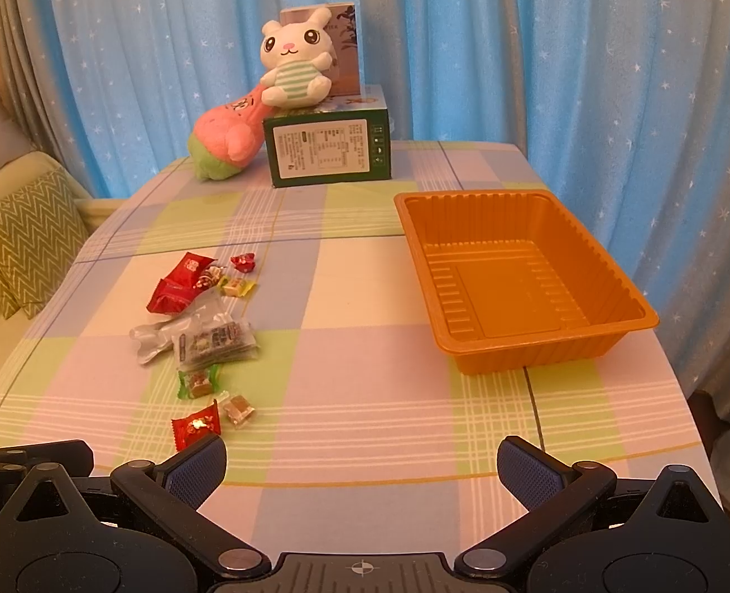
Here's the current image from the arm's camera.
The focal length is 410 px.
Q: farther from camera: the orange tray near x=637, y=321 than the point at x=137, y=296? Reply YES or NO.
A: NO
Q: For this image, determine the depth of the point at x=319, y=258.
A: about 0.520 m
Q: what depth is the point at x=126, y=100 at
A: about 1.099 m
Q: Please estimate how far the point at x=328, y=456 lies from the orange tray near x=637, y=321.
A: about 0.286 m
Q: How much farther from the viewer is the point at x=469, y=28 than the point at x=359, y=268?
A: about 0.275 m
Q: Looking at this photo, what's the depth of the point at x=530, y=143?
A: about 0.870 m
